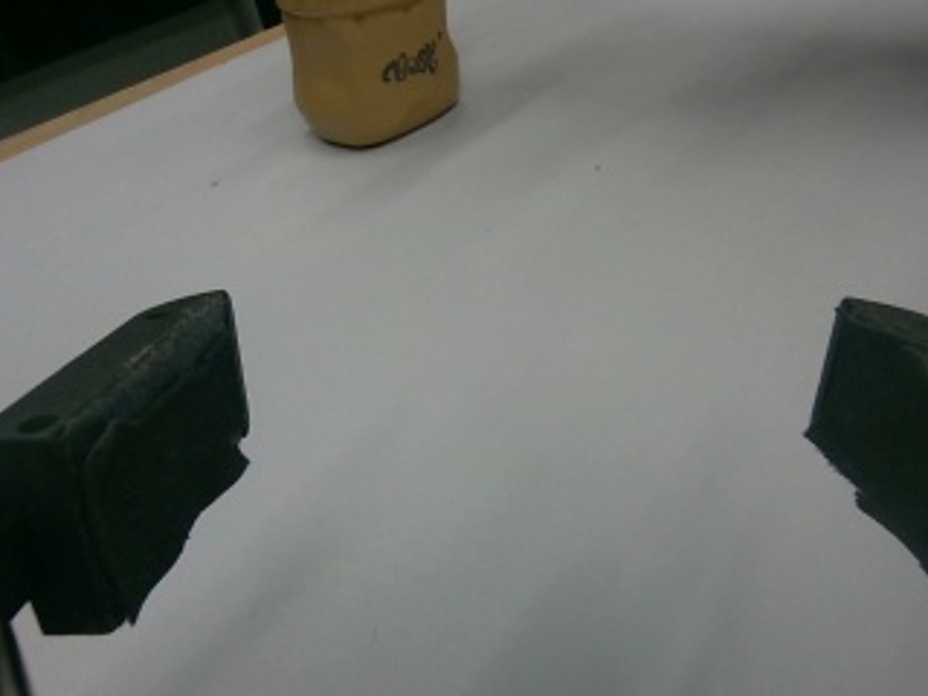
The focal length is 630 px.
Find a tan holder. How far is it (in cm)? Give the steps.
Pixel: (369, 68)
Edges: (294, 73), (456, 73)
Apparent span = 456 − 294 = 162 px
Physical span ≈ 7.8 cm
Distance = focal length × physical span / apparent span = 630 × 7.8 / 162 = 30.3 cm
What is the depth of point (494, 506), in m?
0.16
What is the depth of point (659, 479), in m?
0.16
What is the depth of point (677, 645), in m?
0.13
